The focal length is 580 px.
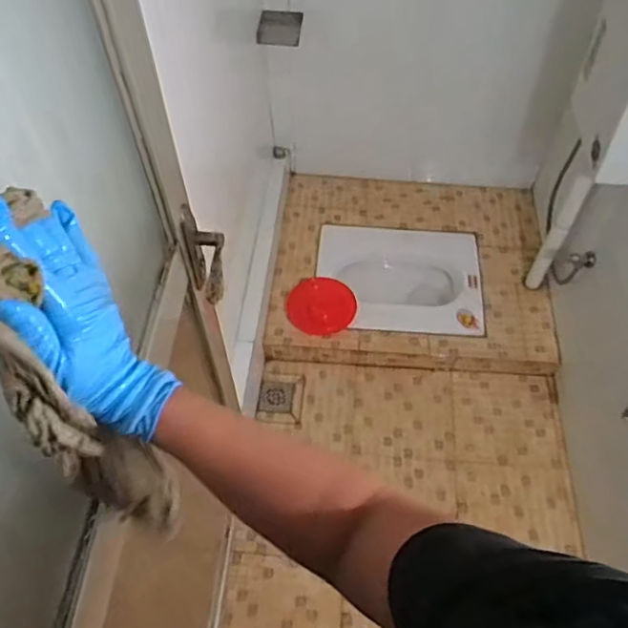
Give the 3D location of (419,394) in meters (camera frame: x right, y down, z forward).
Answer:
(0.335, 0.256, 1.843)

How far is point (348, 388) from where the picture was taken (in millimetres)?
1860

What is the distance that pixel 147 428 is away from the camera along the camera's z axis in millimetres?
427

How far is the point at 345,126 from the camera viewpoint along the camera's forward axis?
84.43 inches

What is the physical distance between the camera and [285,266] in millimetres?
2038

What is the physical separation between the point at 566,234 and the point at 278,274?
3.055 feet

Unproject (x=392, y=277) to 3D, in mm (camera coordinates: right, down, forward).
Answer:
(292, -136, 2149)

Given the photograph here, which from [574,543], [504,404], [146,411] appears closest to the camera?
[146,411]

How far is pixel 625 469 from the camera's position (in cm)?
144.0

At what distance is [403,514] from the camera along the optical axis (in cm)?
37.4

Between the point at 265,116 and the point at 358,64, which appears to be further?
the point at 265,116

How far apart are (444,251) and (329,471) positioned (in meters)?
1.75

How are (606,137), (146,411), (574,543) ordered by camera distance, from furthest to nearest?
1. (574,543)
2. (606,137)
3. (146,411)

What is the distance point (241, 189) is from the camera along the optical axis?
1916 millimetres

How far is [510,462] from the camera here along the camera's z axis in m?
1.74

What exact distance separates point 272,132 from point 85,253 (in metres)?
1.84

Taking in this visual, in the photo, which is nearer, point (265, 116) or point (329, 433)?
point (329, 433)

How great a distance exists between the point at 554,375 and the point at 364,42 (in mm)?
1192

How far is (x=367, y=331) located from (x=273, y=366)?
327 millimetres

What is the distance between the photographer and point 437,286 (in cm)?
208.5

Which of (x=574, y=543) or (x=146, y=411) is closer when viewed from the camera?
(x=146, y=411)

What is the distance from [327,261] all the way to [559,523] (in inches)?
44.91

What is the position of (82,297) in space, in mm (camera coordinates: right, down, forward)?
(-165, -12, 414)
